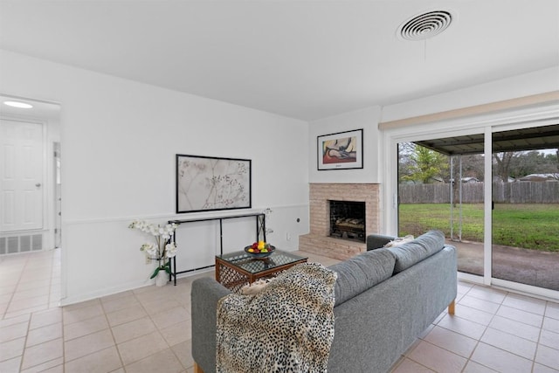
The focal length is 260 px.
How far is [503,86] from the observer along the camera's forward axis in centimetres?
289

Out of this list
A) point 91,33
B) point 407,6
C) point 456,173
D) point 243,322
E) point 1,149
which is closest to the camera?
point 243,322

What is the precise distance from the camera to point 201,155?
11.6ft

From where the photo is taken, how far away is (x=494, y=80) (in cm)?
294

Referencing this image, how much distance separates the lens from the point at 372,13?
1.80 m

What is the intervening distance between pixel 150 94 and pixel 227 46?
1419mm

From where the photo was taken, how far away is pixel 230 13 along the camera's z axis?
1810 millimetres

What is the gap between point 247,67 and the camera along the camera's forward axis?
2.65 meters

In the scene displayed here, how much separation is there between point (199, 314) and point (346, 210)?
3.72 metres

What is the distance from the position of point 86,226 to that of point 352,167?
366 cm

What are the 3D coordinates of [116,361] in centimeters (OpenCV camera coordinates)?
(-114, 122, 181)

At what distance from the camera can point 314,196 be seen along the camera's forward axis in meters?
4.90

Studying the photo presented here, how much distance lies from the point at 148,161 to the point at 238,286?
1813 millimetres

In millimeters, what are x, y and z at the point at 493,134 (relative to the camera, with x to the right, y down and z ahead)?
(2553, -614, 3086)

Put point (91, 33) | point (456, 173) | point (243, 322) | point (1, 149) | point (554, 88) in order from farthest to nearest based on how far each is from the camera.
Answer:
point (1, 149)
point (456, 173)
point (554, 88)
point (91, 33)
point (243, 322)

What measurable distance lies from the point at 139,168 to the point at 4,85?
4.27 feet

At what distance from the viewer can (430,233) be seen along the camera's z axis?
234 centimetres

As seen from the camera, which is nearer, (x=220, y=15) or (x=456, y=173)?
(x=220, y=15)

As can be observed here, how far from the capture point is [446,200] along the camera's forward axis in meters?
3.48

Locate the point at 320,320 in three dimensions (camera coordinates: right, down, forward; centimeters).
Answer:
(17, 55, 106)

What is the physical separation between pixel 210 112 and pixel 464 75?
3088 millimetres

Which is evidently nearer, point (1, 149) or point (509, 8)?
point (509, 8)

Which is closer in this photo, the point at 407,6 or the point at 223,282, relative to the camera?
the point at 407,6
